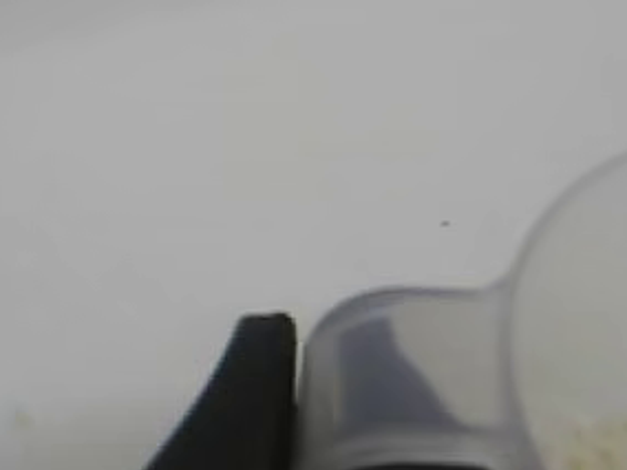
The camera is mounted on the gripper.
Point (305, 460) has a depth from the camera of 11.1 cm.
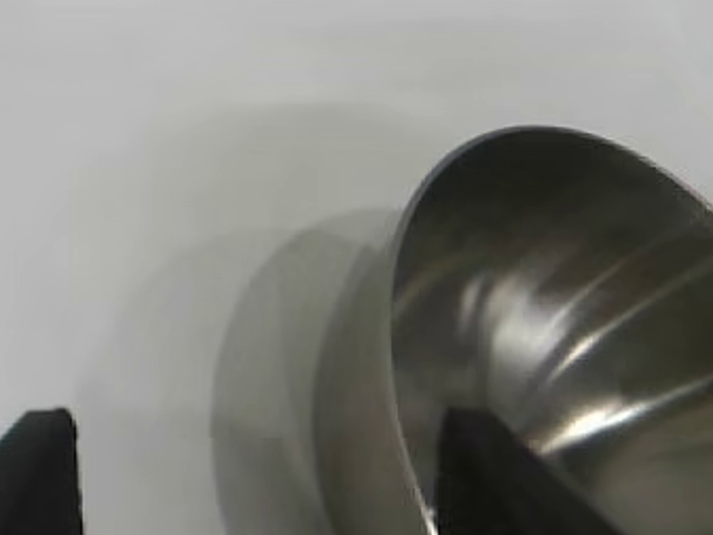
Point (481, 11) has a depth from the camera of 55.0 cm.
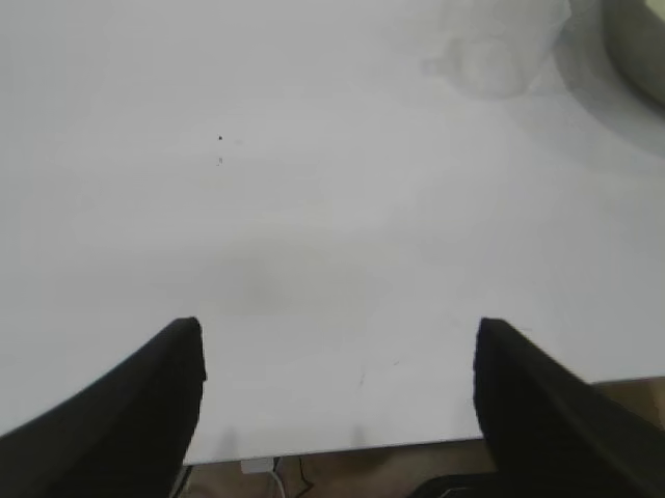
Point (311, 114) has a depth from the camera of 40.6 cm.
